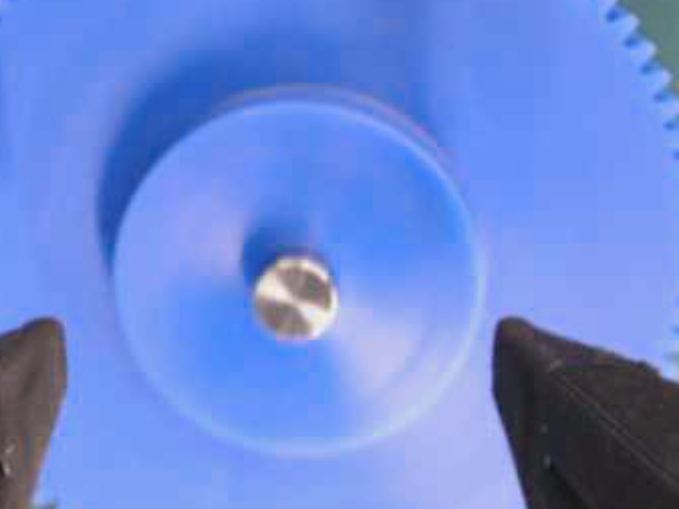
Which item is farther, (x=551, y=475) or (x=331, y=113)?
(x=331, y=113)

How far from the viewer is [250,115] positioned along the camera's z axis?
197 mm

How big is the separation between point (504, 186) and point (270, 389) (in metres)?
0.05

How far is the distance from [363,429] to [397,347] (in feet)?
0.05

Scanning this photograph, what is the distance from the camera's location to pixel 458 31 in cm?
19.8

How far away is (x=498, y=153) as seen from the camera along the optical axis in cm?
20.2

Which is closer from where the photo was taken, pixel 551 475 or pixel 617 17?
pixel 551 475

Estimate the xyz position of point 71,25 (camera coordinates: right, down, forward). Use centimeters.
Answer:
(-4.2, -3.6, 20.1)

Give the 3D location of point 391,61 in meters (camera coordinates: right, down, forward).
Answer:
(0.008, -0.030, 0.199)

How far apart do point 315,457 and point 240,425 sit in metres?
0.02

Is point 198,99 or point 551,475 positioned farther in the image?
point 198,99

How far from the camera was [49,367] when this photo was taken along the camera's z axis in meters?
0.16

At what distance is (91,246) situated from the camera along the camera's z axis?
21.0 centimetres

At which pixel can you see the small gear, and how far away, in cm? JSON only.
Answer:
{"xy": [303, 228], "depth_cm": 20.0}

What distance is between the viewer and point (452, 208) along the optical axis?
0.657 ft

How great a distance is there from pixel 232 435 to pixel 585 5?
88mm

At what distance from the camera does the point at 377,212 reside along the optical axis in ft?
0.66

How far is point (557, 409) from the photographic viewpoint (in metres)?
0.14

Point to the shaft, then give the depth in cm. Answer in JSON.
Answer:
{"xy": [295, 298], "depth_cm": 18.6}
